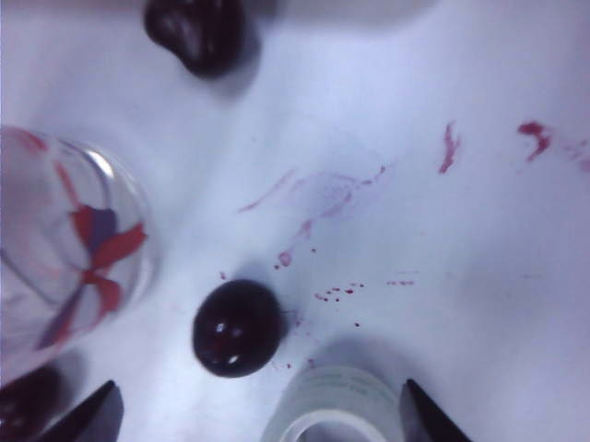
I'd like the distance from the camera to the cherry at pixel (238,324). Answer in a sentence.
The cherry at pixel (238,324) sits about 124 mm away.
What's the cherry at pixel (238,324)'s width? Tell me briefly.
About 27 mm across.
